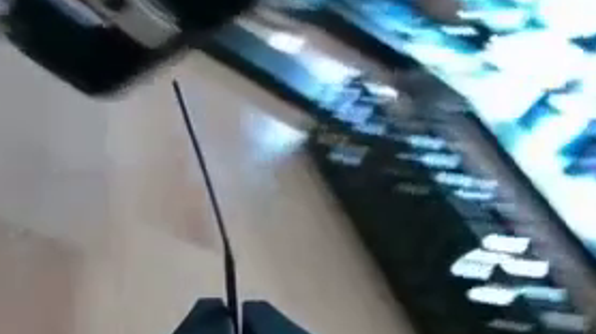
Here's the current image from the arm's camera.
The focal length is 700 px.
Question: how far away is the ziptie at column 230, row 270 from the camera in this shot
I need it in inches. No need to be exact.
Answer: It's 9 inches away.

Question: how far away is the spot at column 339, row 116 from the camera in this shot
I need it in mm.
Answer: Roughly 351 millimeters from the viewpoint.

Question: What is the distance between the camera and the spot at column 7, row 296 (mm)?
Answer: Depth: 159 millimeters.

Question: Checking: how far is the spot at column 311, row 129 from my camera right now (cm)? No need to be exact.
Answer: It's about 36 centimeters away.

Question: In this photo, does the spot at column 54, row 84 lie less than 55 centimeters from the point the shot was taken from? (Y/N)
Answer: Y

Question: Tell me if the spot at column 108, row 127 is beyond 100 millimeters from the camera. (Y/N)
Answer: Y

